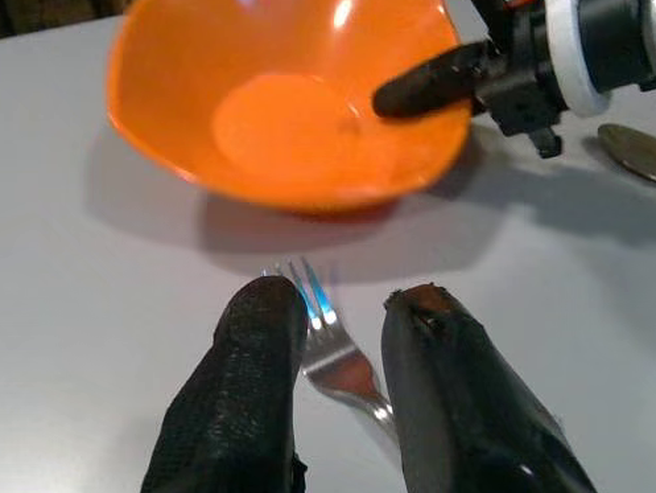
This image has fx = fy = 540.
- Camera-to-spoon at (x=650, y=155) range? Measure in centimetres.
- 33.0 cm
- Camera-to-pixel (x=570, y=78) range? Measure in centimetres.
- 23.8 cm
- Camera-to-pixel (x=605, y=274) range? Measure in centimetres.
- 25.7 cm
